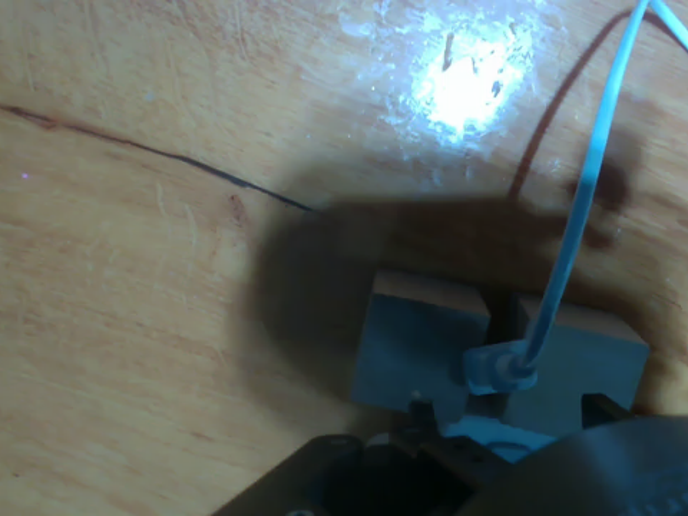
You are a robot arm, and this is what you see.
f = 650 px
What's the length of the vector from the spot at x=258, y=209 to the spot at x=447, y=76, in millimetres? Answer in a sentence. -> In the real scene, the spot at x=258, y=209 and the spot at x=447, y=76 are separated by 107 mm, point to point.
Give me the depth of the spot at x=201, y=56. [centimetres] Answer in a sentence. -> From the viewpoint of this photo, the spot at x=201, y=56 is 29.9 cm away.
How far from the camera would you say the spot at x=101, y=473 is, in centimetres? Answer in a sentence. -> The estimated depth of the spot at x=101, y=473 from the camera is 33.9 cm.
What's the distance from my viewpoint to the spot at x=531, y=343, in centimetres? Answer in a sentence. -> Along the camera's viewing axis, the spot at x=531, y=343 is 21.9 cm out.
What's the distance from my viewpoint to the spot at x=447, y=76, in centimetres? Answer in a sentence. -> From where the picture was taken, the spot at x=447, y=76 is about 28.9 cm away.
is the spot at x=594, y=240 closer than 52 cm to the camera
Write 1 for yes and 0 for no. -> 1
